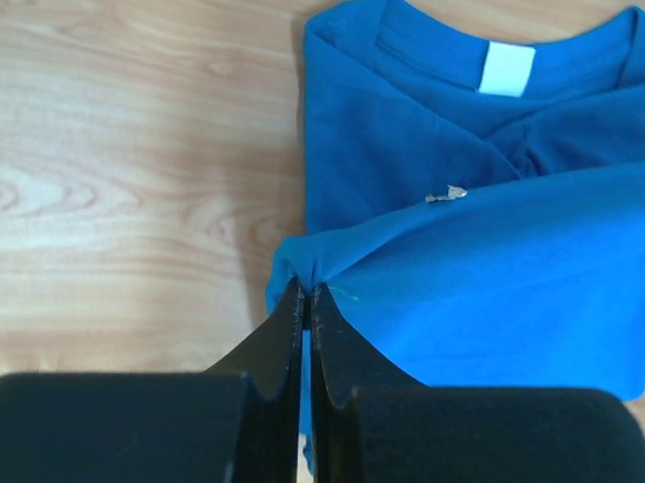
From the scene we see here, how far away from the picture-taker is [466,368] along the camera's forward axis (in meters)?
0.259

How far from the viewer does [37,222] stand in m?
0.186

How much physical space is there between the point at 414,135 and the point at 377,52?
42 millimetres

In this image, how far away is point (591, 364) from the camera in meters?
0.277

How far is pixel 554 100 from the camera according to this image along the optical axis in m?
0.239

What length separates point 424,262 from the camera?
0.161 meters

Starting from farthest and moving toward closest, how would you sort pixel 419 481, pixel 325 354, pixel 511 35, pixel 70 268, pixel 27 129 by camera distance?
pixel 511 35, pixel 70 268, pixel 27 129, pixel 325 354, pixel 419 481

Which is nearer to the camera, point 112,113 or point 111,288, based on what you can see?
point 112,113

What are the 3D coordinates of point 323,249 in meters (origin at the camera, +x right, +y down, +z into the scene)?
(0.000, 0.003, 0.148)

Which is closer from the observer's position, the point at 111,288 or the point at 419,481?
the point at 419,481

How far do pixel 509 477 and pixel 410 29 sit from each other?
206mm

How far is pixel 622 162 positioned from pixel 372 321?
0.174m

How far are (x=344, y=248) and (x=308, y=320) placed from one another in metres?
0.042

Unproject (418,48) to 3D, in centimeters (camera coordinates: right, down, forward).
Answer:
(4.3, -8.8, 20.7)

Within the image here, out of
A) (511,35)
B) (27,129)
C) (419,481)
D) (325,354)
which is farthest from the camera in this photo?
(511,35)

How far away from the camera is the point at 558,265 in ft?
0.600

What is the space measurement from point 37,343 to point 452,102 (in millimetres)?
224

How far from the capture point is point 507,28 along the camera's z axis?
8.73 inches

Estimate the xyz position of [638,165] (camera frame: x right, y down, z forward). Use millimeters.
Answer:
(129, -31, 188)

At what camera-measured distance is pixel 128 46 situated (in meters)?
0.174

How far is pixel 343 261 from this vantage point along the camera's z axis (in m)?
0.148

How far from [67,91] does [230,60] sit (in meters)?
0.064

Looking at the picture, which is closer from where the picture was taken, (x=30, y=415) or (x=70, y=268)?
(x=30, y=415)
